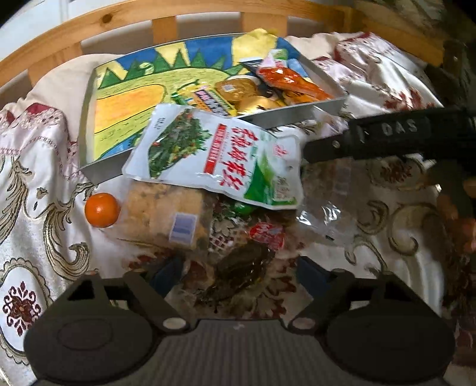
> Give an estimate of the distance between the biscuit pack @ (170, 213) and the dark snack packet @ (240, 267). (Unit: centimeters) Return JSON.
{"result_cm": 6.2}
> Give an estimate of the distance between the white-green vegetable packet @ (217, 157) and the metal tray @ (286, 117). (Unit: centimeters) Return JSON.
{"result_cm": 12.0}
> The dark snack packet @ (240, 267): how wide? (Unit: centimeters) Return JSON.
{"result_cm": 2.6}
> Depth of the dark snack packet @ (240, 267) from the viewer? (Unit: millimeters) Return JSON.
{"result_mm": 147}
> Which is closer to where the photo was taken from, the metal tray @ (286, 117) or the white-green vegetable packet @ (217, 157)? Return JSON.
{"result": "white-green vegetable packet"}
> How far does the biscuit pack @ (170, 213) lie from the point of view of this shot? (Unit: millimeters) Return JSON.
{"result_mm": 151}
